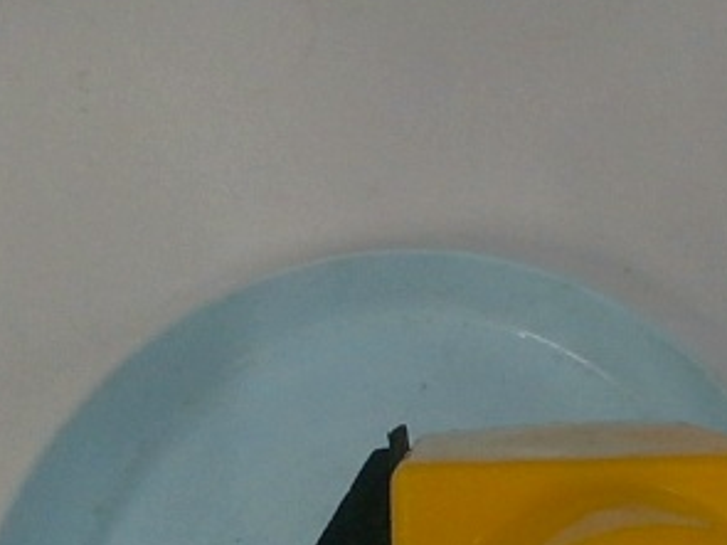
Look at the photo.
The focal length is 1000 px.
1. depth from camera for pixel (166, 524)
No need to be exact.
It's about 9 inches away.
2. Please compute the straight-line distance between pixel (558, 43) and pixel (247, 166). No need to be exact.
Approximately 4 inches.
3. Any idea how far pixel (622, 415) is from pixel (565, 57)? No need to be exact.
Approximately 5 inches.
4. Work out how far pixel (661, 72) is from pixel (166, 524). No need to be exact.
They're about 7 inches apart.
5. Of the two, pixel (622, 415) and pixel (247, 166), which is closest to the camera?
That's pixel (622, 415).
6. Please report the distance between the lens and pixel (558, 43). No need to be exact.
About 12 inches from the camera.
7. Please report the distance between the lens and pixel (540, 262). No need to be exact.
Roughly 10 inches from the viewpoint.
